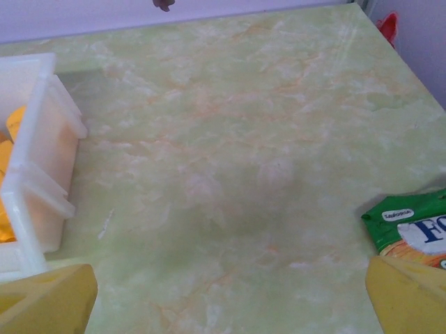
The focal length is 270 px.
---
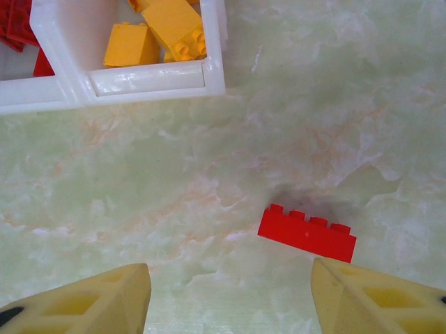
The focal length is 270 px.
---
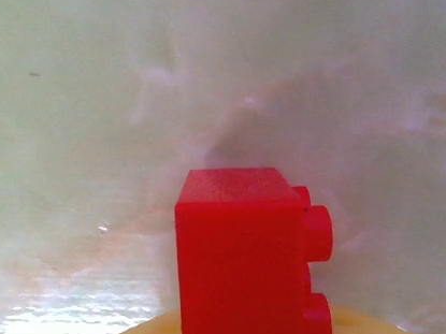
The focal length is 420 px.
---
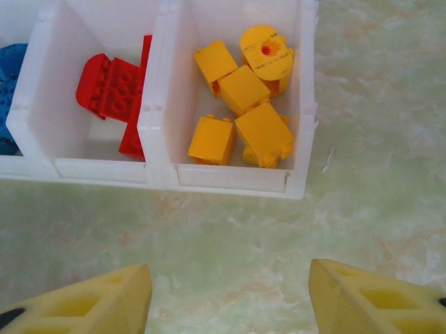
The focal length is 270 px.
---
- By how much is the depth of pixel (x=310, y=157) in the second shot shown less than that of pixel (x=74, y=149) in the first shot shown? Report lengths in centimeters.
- 4.8 centimeters
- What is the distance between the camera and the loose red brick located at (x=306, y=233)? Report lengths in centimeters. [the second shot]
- 18.5 centimeters
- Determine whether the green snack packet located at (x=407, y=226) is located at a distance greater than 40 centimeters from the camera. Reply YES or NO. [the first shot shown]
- NO
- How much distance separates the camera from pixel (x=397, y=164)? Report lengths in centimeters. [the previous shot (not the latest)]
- 9.1 centimeters
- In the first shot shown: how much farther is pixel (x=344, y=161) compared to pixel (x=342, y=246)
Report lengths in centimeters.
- 4.3 centimeters
